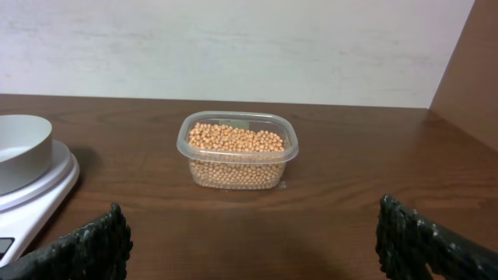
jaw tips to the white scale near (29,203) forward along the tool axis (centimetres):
15
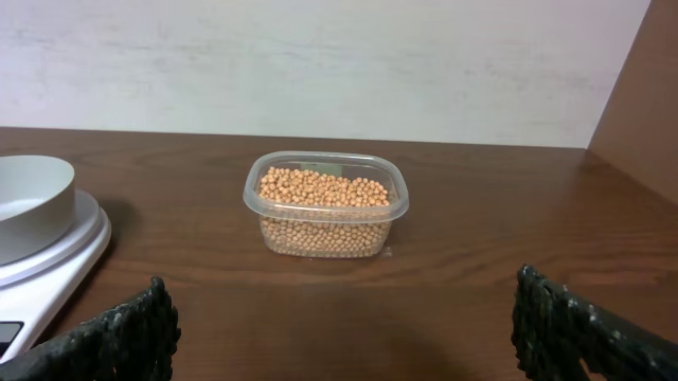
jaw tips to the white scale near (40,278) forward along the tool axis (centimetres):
15
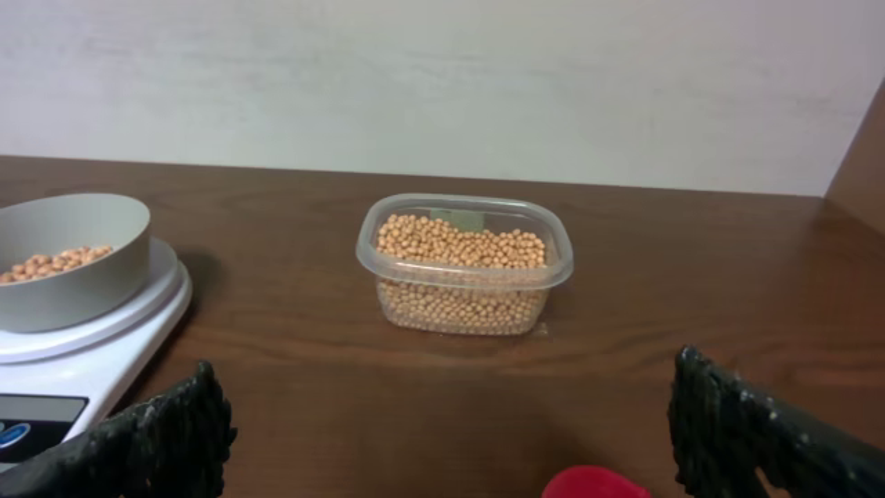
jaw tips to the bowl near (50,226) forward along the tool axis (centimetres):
23
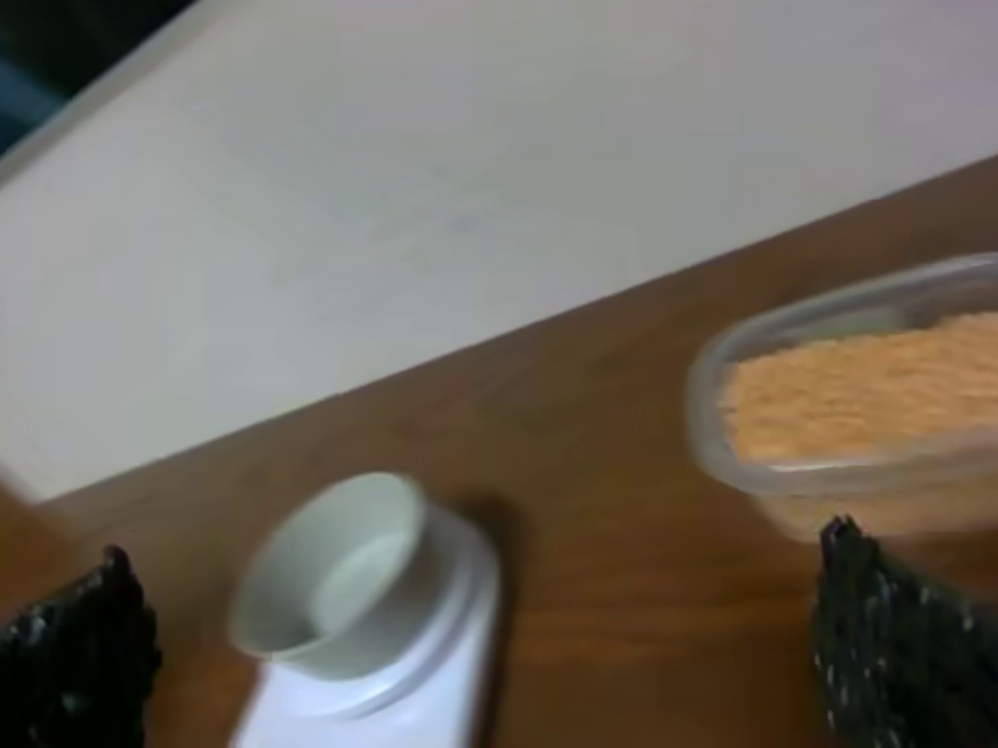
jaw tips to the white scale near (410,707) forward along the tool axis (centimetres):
16
